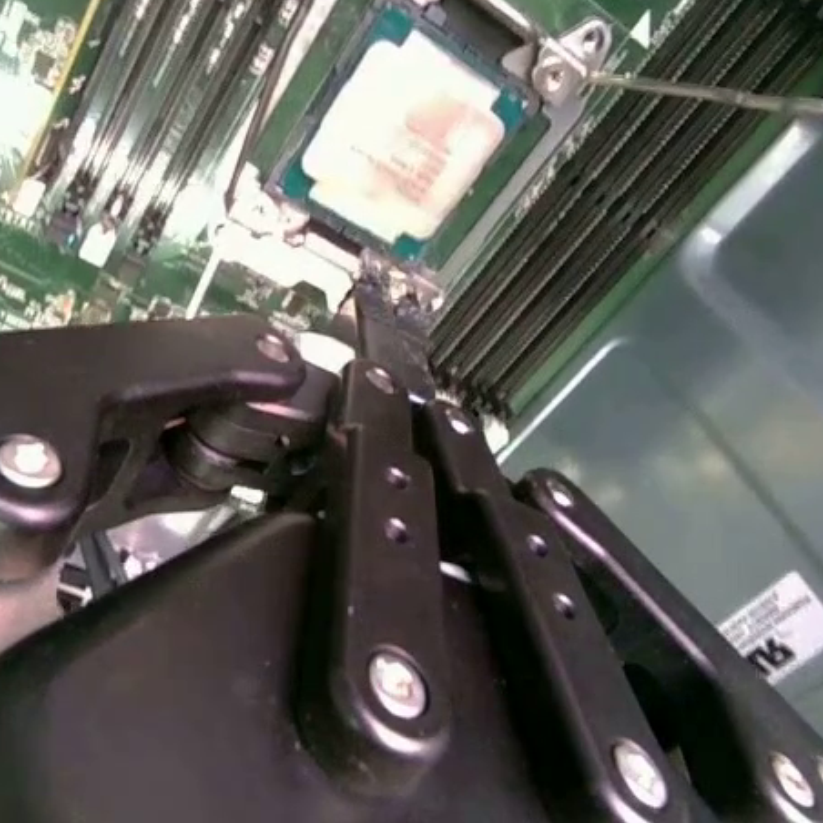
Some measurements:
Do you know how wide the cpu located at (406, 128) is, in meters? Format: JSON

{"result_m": 0.043}

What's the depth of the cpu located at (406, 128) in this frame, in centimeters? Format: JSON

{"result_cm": 18.6}

